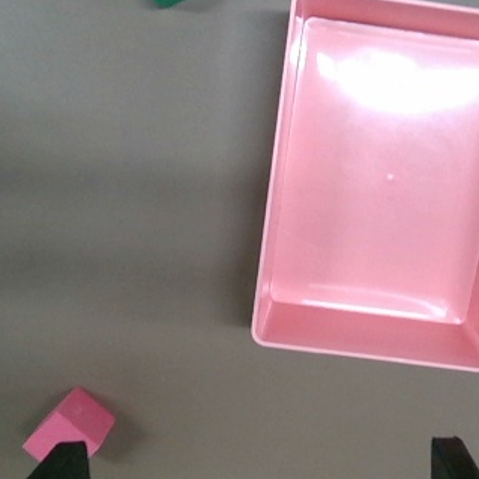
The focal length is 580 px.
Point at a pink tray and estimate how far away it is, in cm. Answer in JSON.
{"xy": [421, 105], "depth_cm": 59.3}
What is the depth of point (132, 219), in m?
0.62
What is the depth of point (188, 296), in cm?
64.0
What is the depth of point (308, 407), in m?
0.67
